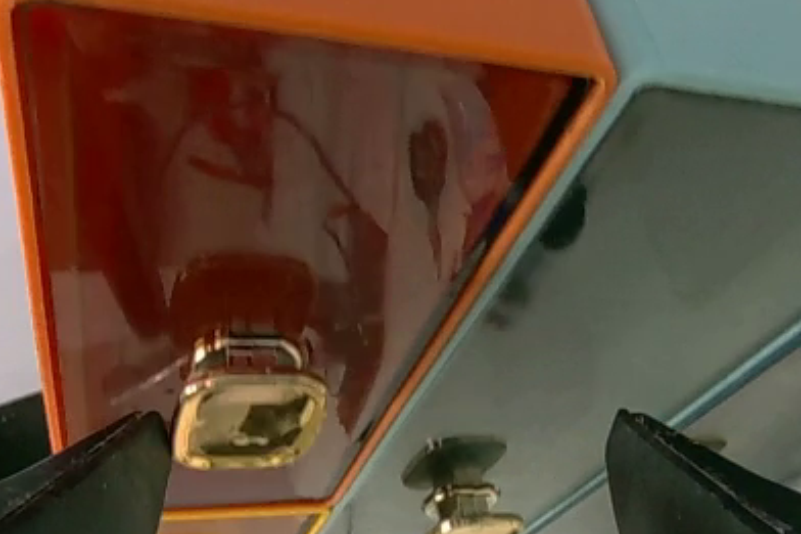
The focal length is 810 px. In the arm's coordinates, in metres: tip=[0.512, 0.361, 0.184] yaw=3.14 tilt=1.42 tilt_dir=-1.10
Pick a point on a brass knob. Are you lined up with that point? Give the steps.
Brass knob: at (250, 408)
Spot straight below the gripper: (385, 424)
Gap right in the image ≈ -0.004 m
Gap up in the image ≈ 0.002 m
Image right, in the arm's axes = (cos(yaw), sin(yaw)) = (cos(3.14), sin(3.14)) = (-1.000, 0.002)
Image up, in the arm's axes = (-sin(yaw), cos(yaw)) = (-0.002, -1.000)
Move = gap right × image right + gap up × image up = -0.004 × (-1.000, 0.002) + 0.002 × (-0.002, -1.000) = (0.004, -0.002) m
Target = tip + move = (0.512, 0.361) + (0.004, -0.002) = (0.516, 0.359) m
Length of the move = √(0.004² + (-0.002)²) = 0.004 m
Lined up (within 0.02 m)? 0.004 < 0.02, so yes
